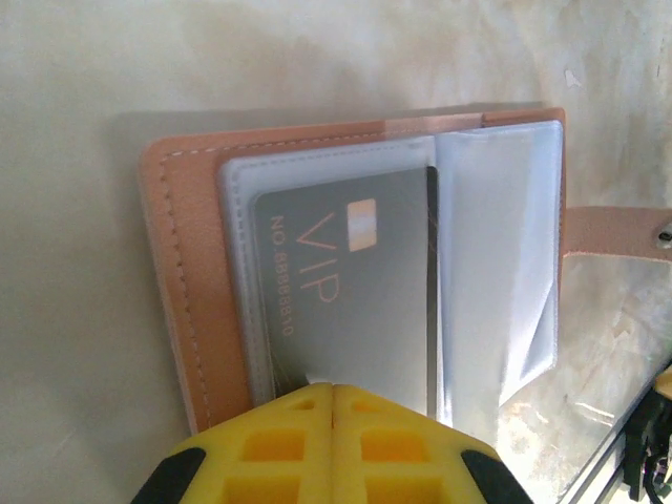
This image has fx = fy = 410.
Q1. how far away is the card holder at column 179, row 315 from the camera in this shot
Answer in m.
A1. 0.077 m, roughly.

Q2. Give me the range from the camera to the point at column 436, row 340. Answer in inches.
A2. Maybe 5.0 in.

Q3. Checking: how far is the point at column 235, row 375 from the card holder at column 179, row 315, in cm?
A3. My estimate is 1.8 cm.

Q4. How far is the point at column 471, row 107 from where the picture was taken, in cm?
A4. That's 13.1 cm.

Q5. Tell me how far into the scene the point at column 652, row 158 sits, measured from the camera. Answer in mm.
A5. It's about 247 mm away.

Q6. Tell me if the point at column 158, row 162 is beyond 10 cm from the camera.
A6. No

